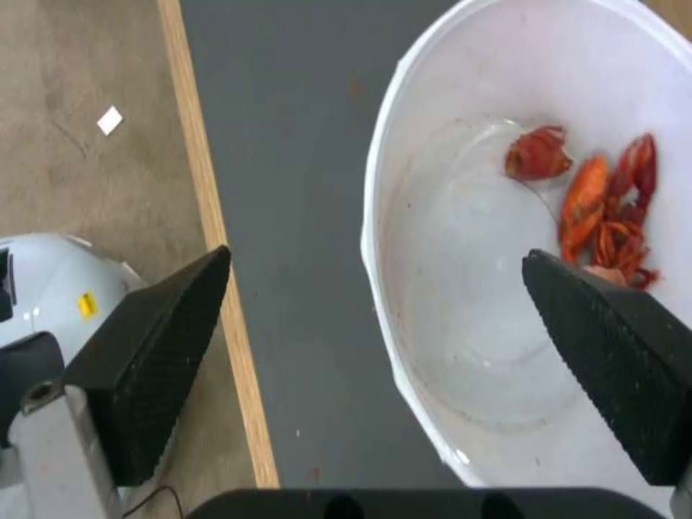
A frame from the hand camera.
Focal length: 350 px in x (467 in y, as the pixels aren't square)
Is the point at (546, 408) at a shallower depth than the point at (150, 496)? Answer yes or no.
Yes

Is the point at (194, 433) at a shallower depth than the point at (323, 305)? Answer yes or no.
No

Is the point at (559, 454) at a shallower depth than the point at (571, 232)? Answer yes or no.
Yes

